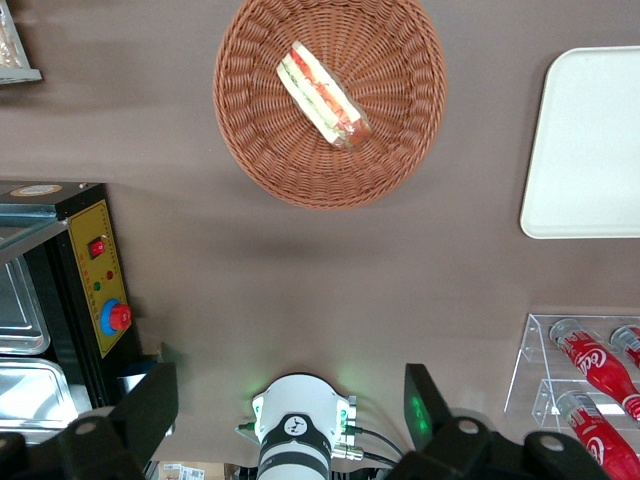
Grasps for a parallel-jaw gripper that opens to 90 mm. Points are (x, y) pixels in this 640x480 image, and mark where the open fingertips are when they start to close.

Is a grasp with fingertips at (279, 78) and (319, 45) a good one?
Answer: No

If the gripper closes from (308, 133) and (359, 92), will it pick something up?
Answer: Yes

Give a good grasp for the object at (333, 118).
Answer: [[299, 128], [349, 73]]

